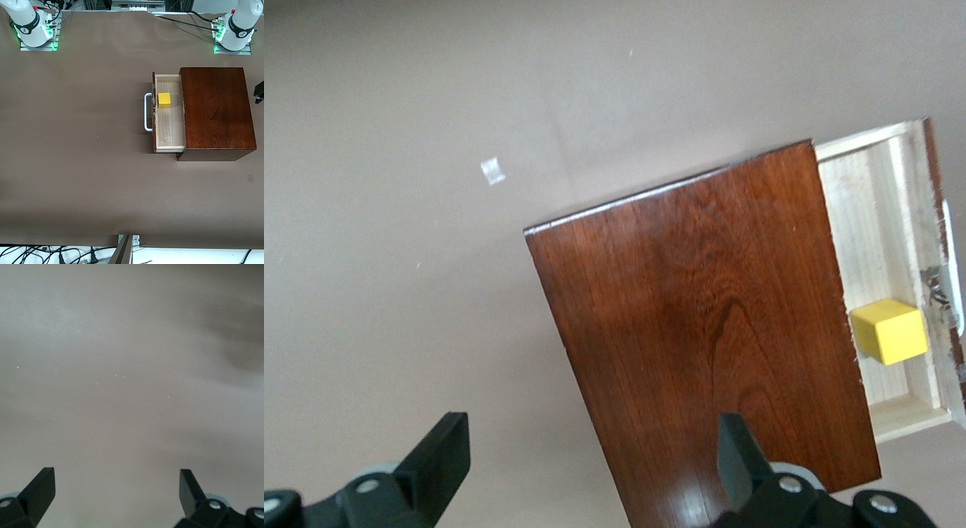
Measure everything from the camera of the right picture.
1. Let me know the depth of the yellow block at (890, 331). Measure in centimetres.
43.3 cm
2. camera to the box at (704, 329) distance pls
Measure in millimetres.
384 mm
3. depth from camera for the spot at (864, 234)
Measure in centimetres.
45.9 cm
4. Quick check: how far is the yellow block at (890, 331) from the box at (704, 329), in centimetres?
20.7 cm
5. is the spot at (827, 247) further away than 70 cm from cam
nope
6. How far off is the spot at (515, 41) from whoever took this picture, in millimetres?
524 mm
